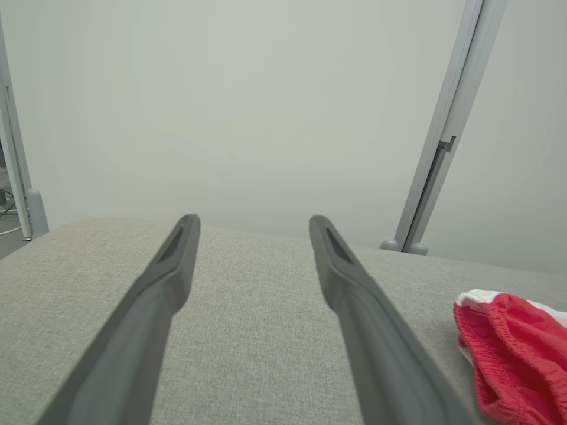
(1) Point (46, 185) vs point (494, 91): is the first one nearer the camera? Reply YES or NO.
Solution: NO.
(2) If you stretched a string from point (521, 225) straight to point (173, 68), how long would it be in inches? Number only.
Solution: 34.5
(3) Which is closer to where the photo was taken from, point (359, 53) or point (478, 239)?
Solution: point (359, 53)
(4) Find the depth of point (173, 68). Report lengths in inches. Number only.
Solution: 24.0
(5) What's farther from the viewpoint: point (374, 22) or point (521, 225)?
Solution: point (521, 225)
(6) How far apart, point to point, are point (494, 91) and point (46, 185) in inches? Number only.
Solution: 44.0
